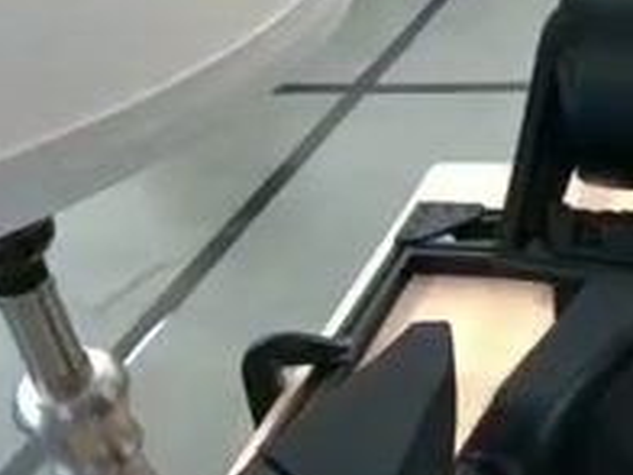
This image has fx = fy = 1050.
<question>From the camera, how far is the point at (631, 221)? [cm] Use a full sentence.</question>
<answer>The point at (631, 221) has a depth from the camera of 23.7 centimeters.</answer>
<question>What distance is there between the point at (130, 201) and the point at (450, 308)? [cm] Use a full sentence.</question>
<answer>The Euclidean distance from the point at (130, 201) to the point at (450, 308) measures 229.6 centimeters.</answer>
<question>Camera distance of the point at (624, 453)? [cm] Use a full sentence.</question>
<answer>The distance between the camera and the point at (624, 453) comes out to 19.5 centimeters.</answer>
